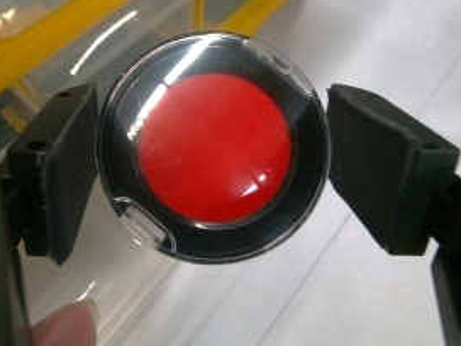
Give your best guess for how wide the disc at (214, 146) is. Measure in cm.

Approx. 5.7 cm

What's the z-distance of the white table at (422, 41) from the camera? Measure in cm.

Approx. 31.2 cm

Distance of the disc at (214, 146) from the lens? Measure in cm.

Approx. 9.0 cm

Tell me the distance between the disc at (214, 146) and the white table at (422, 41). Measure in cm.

Approx. 30.8 cm

